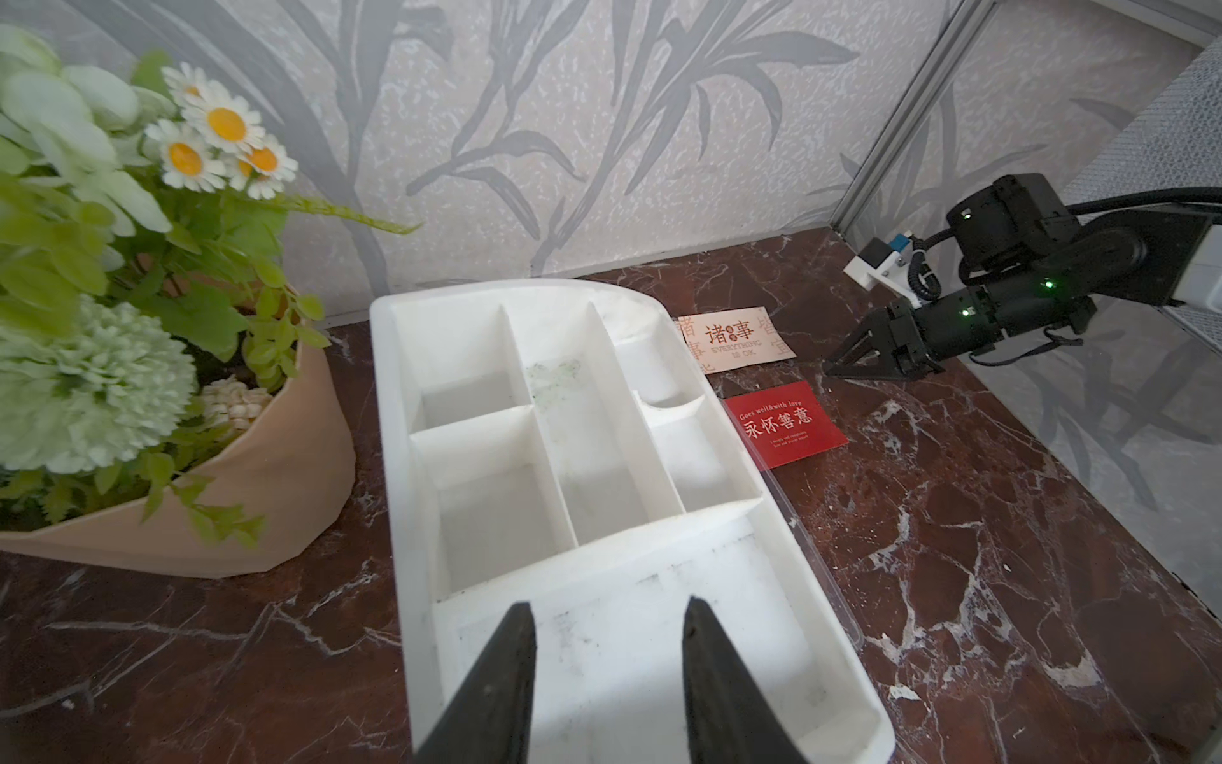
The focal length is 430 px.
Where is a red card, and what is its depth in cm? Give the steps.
Position in the image: (783, 420)
Endpoints: (775, 388), (798, 459)
Size in the image = sqrt((798 - 775)^2 + (459 - 388)^2) = 75 px
True size ≈ 9.1 cm
Distance from the camera = focal length * true size / size in the image = 430 * 9.1 / 75 = 52.2 cm
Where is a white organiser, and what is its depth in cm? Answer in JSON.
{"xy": [579, 495], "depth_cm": 22.7}
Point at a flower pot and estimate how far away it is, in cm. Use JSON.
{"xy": [286, 470], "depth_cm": 28.6}
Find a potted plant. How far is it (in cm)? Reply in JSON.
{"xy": [121, 452], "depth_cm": 17.0}
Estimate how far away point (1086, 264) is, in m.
0.328
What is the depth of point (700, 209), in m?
0.679
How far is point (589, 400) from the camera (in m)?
0.260
